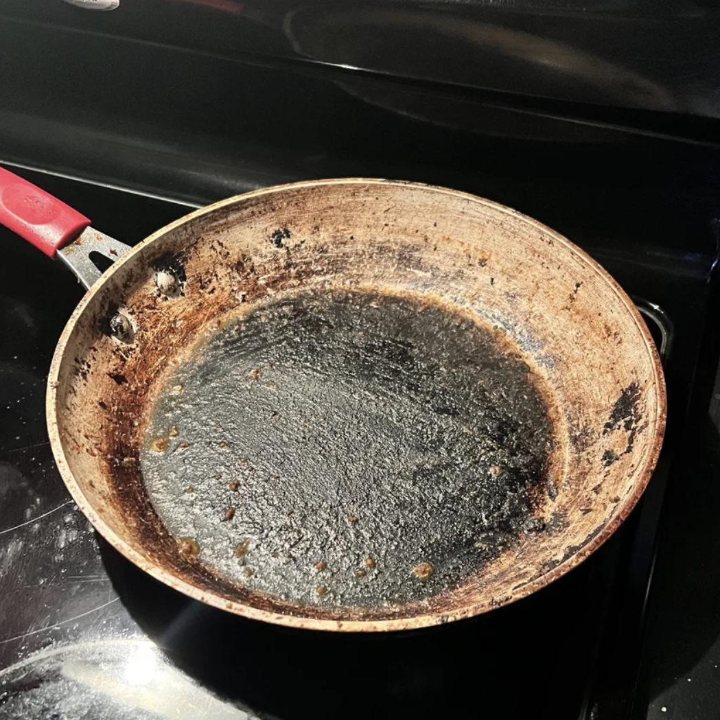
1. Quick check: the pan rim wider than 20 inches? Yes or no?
no
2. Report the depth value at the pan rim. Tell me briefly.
It's 18.2 inches away.
